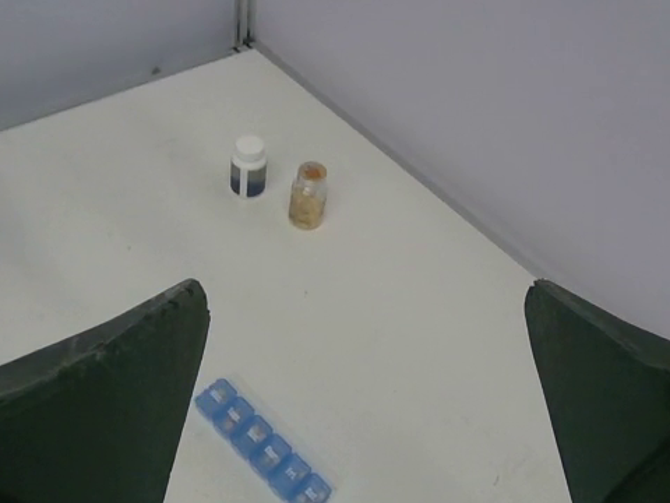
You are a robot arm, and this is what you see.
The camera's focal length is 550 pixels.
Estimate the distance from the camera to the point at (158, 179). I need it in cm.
79.9

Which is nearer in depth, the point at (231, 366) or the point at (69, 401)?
point at (69, 401)

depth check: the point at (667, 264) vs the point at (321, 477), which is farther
point at (667, 264)

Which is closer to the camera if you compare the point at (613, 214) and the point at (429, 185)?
point at (613, 214)

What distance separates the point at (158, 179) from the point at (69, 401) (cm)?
75.4

